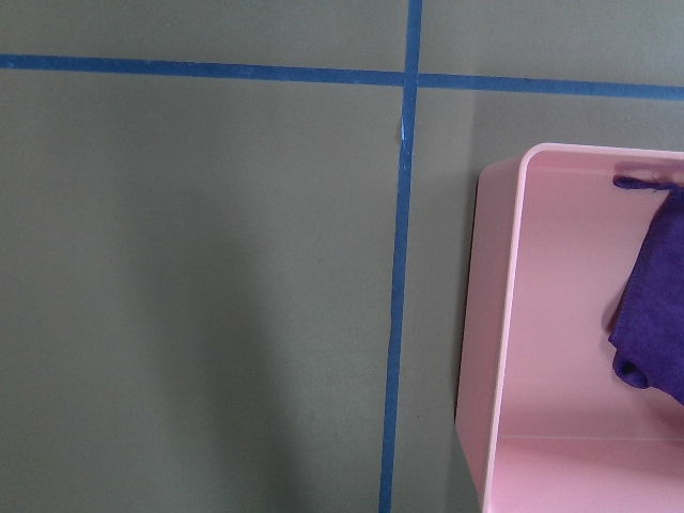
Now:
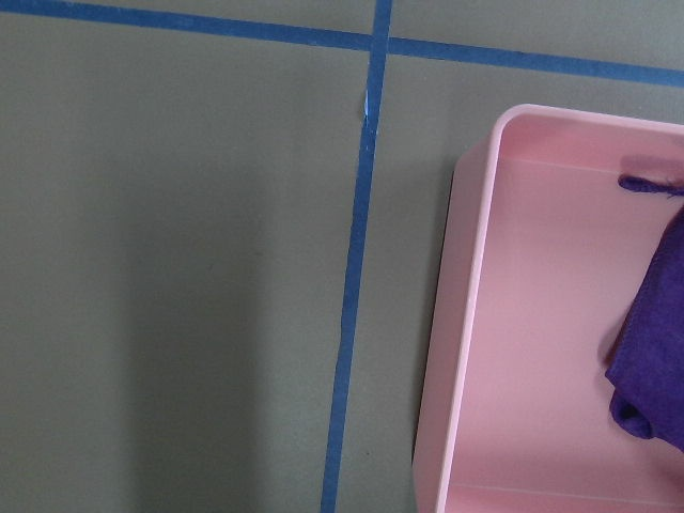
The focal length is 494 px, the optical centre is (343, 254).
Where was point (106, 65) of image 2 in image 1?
[182, 112]
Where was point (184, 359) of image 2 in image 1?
[263, 351]
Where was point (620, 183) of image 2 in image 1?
[615, 183]
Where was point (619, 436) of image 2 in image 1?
[621, 388]
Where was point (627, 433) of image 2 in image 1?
[628, 385]
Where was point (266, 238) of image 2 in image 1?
[325, 247]
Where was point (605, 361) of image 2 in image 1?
[608, 329]
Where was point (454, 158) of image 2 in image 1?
[477, 170]
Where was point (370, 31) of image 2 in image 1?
[402, 69]
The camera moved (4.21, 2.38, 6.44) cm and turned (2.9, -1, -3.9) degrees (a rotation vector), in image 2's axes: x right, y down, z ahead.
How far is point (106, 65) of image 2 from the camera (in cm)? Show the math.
In image 1: (182, 112)
Lens distortion: small
Corrected for the turn = (182, 112) rotated by (-2.9, 1, 3.9) degrees = (203, 129)
Shift in x = 203 - 106 = 97 px
Pixels from centre = 203 - 343 = -140 px
Depth = (focal length * move right - pixels from centre * move ahead) / shift = (494 * 4.21 - (-140) * 6.44) / 97 = (2079.74 - (-901.6)) / 97 = 2981.34 / 97 = 30.7 cm
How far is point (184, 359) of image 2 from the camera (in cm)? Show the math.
In image 1: (263, 351)
Lens distortion: small
Corrected for the turn = (263, 351) rotated by (-2.9, 1, 3.9) degrees = (264, 371)
Shift in x = 264 - 184 = 80 px
Pixels from centre = 264 - 343 = -79 px
Depth = (focal length * move right - pixels from centre * move ahead) / shift = (494 * 4.21 - (-79) * 6.44) / 80 = (2079.74 - (-508.76)) / 80 = 2588.5 / 80 = 32.4 cm
